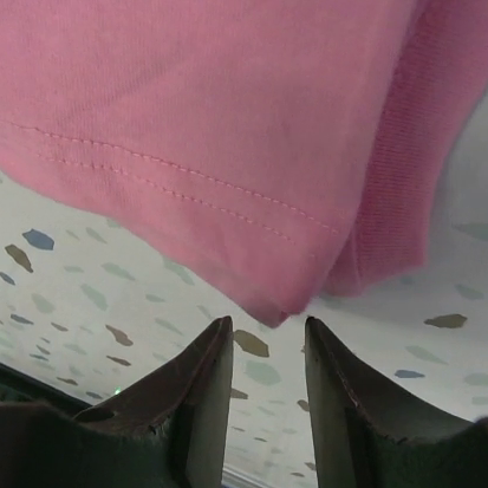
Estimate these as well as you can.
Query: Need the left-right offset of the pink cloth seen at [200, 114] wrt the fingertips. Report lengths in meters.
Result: 0.014 m left
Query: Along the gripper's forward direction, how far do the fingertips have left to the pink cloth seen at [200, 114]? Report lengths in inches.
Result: 0.4 in
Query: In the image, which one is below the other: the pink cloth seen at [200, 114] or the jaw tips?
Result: the jaw tips
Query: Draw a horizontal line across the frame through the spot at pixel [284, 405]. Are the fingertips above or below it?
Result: above
